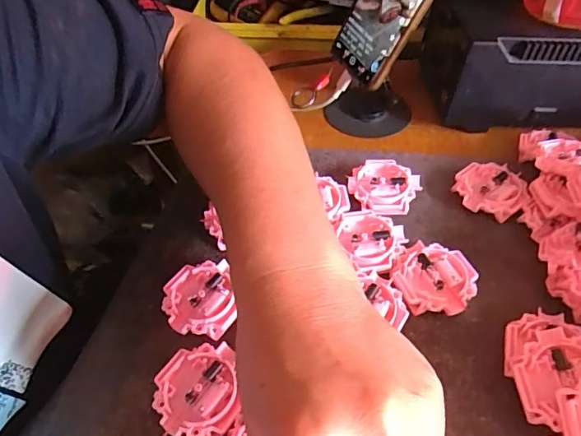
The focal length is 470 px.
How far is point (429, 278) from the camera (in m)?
0.31
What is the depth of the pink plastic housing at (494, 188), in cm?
37.0
